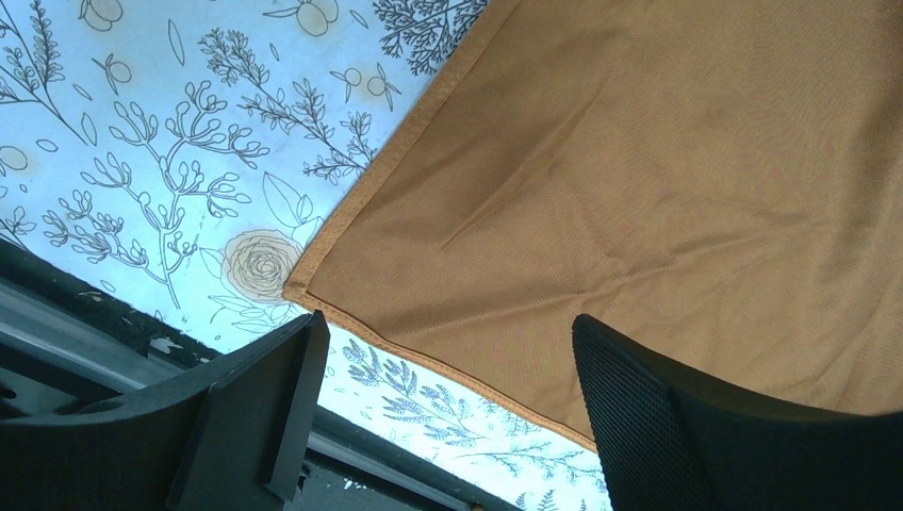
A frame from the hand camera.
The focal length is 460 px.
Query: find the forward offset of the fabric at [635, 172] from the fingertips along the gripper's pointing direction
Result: Estimated 7.8 centimetres.
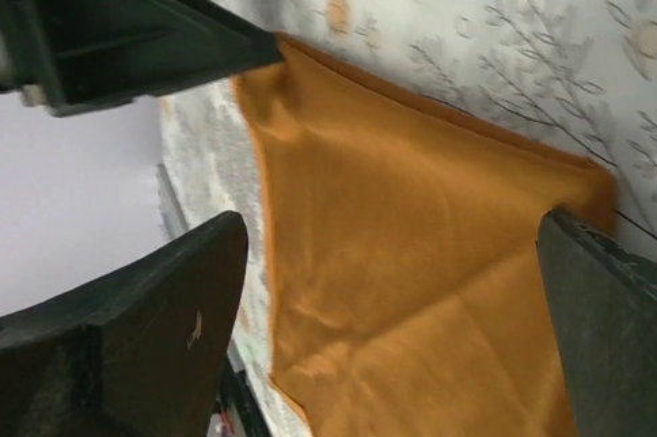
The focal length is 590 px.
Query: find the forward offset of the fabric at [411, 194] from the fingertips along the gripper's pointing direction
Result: Estimated 4.0 centimetres.
